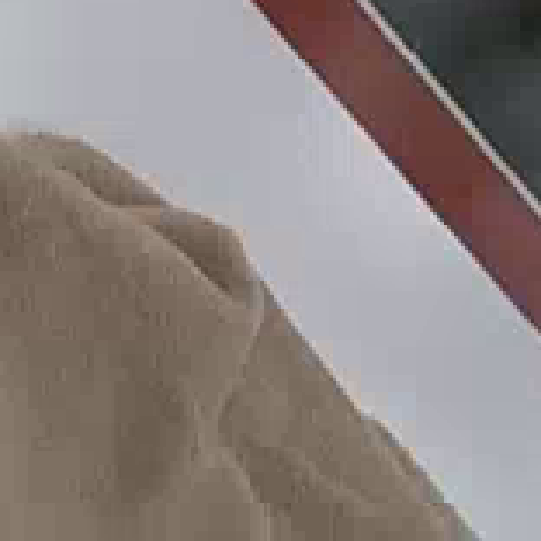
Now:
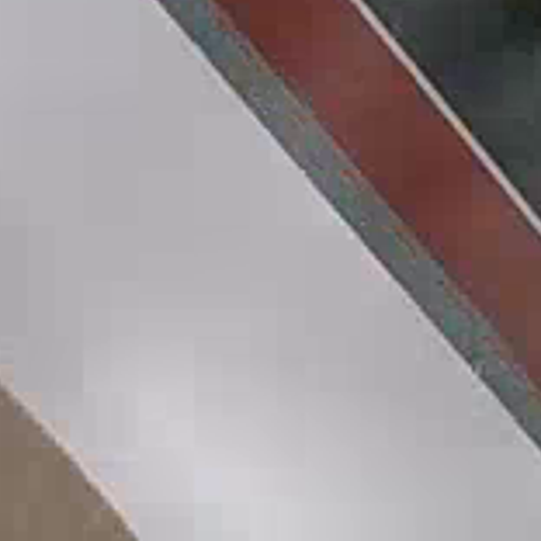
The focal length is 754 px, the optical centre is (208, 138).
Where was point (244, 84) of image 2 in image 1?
hidden
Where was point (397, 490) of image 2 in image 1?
out of view
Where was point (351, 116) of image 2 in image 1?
[380, 133]
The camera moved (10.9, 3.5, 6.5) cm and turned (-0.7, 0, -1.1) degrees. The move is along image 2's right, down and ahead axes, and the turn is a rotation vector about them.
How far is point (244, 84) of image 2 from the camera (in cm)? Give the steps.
In image 1: hidden, so can't triangulate
Depth ≈ 208.9 cm
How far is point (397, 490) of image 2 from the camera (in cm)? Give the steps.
In image 1: out of view, so can't triangulate
Depth ≈ 40.5 cm
